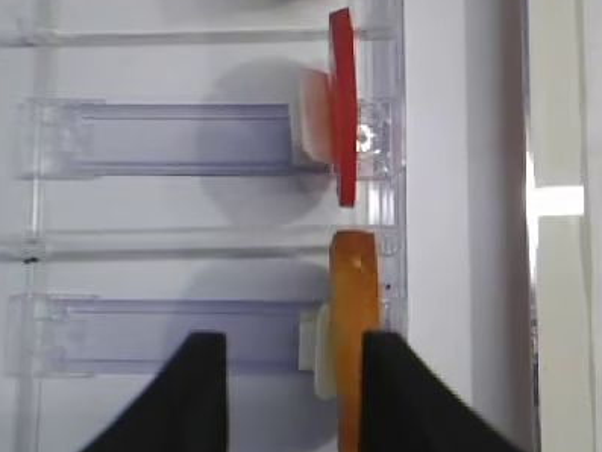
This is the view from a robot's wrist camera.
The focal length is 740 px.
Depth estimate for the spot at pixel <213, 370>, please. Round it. 10 cm
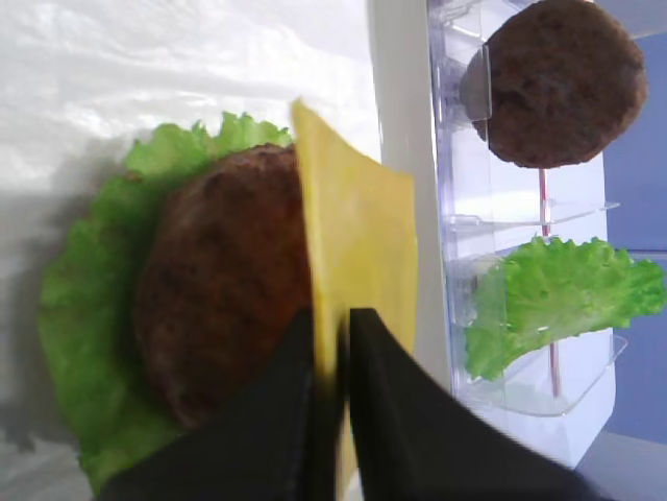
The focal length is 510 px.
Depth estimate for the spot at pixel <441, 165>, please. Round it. 29 cm
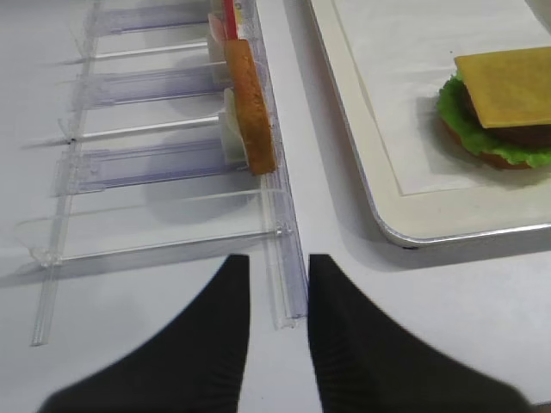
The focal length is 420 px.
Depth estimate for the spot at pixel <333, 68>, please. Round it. 40 cm
